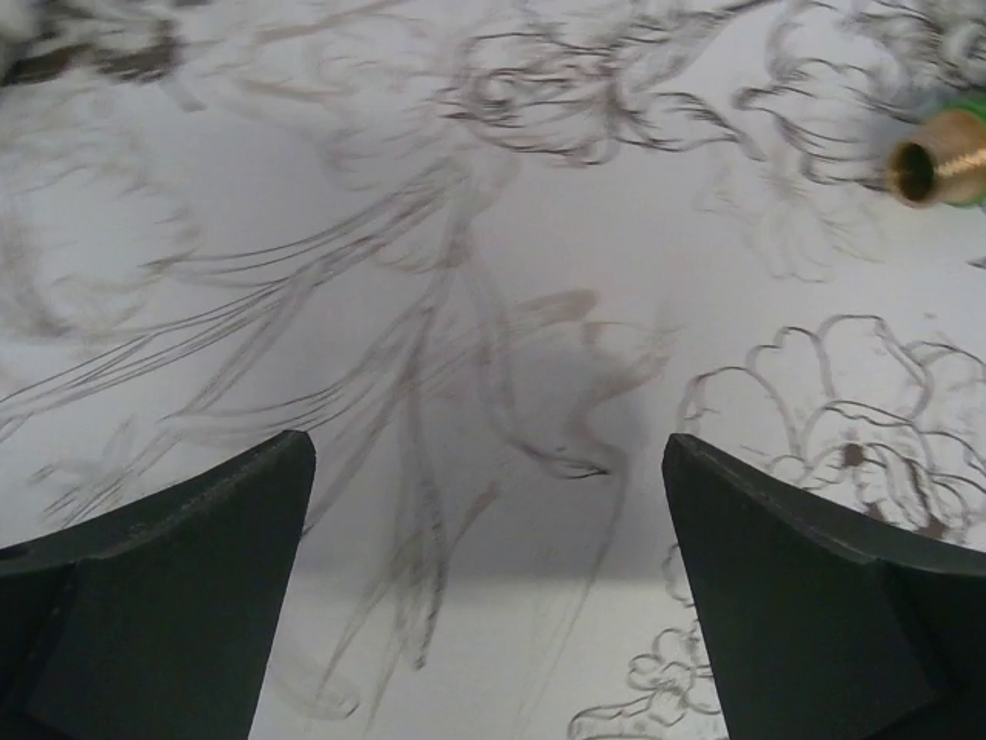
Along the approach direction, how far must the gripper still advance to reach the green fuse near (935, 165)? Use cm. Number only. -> 5.5
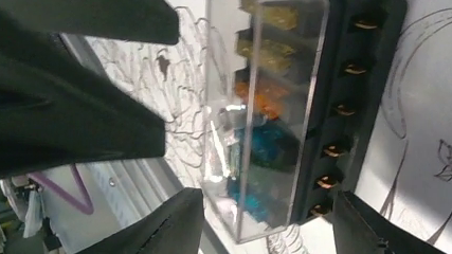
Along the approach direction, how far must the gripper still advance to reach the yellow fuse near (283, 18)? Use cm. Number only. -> 2.8
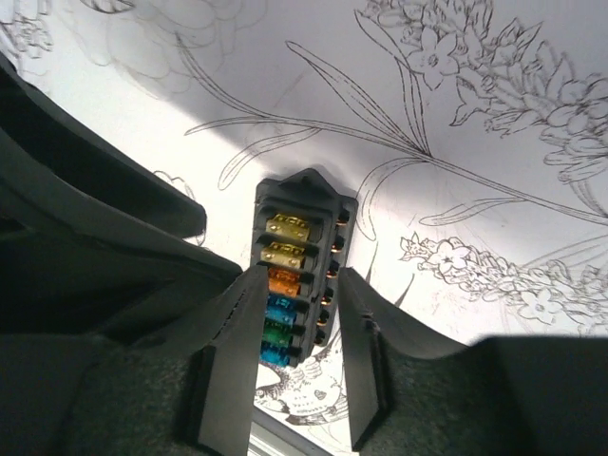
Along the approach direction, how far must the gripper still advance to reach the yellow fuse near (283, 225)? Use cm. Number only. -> 3.0
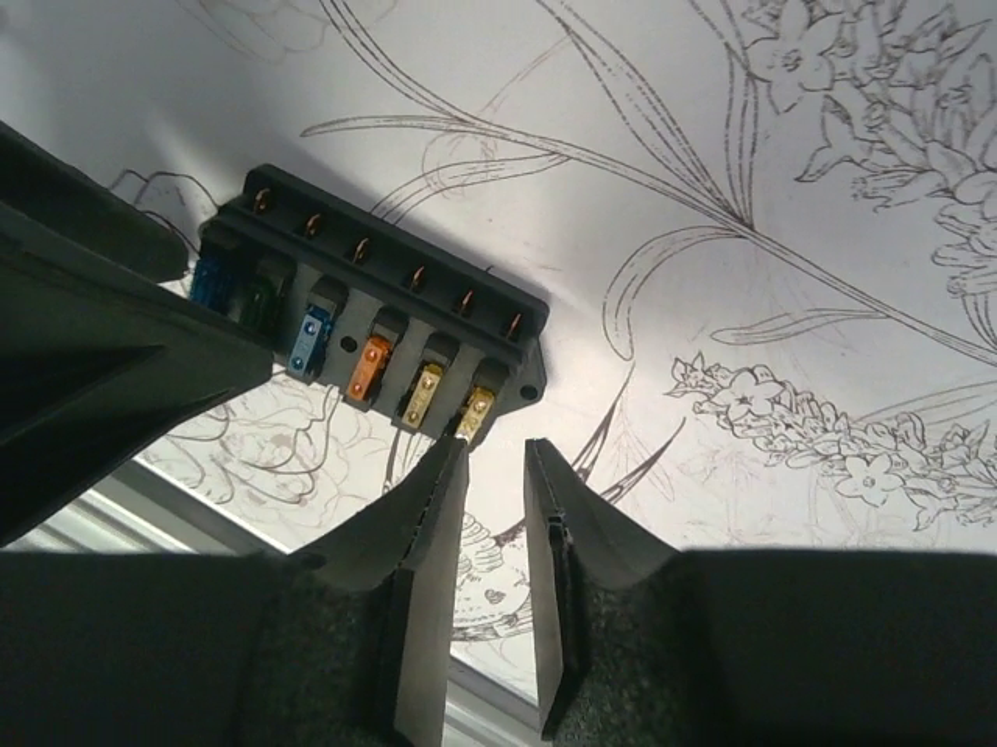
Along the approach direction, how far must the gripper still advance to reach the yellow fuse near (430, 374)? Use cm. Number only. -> 2.5
